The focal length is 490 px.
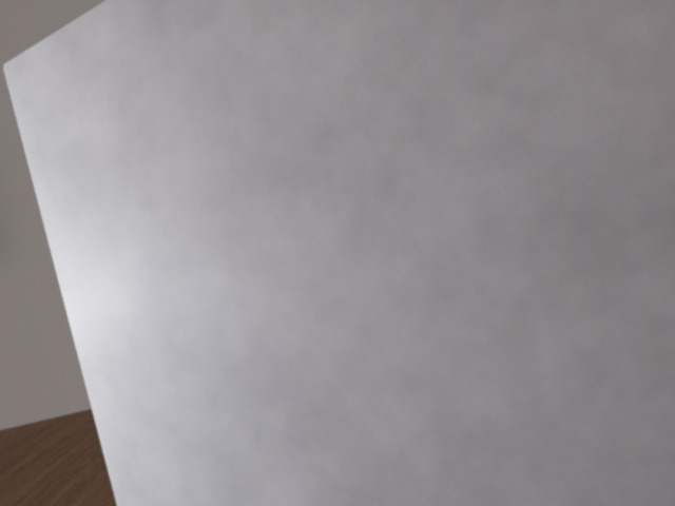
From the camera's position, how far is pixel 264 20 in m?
0.267

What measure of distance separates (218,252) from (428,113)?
0.150 m

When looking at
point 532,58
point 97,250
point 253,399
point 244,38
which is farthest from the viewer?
point 97,250

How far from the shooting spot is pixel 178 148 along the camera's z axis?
0.303 metres

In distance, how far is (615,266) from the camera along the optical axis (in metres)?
0.212

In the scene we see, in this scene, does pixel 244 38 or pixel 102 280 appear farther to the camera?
pixel 102 280

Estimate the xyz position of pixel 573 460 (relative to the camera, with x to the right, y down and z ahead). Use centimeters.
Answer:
(11.1, 9.8, 23.0)

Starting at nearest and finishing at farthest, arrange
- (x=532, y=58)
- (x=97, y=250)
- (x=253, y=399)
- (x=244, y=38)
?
(x=532, y=58) < (x=244, y=38) < (x=253, y=399) < (x=97, y=250)

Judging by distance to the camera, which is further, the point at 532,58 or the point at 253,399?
the point at 253,399

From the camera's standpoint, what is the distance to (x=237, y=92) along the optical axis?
280mm

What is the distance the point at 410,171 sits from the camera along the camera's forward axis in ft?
0.800

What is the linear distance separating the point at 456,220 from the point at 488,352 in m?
0.067

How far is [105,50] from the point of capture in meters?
0.318

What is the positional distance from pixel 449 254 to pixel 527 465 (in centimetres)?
11.0

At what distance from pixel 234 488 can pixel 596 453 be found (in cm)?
22.0

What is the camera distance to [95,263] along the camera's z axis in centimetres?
34.8

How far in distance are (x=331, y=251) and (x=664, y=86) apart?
16.7cm

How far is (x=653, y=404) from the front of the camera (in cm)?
21.3

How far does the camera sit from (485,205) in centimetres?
23.1

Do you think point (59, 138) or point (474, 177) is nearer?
point (474, 177)

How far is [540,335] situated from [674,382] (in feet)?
0.182

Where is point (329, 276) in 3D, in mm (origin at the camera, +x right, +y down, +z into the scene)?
(-4, 13, 271)

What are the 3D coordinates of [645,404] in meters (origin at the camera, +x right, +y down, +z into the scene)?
(0.136, 0.067, 0.214)
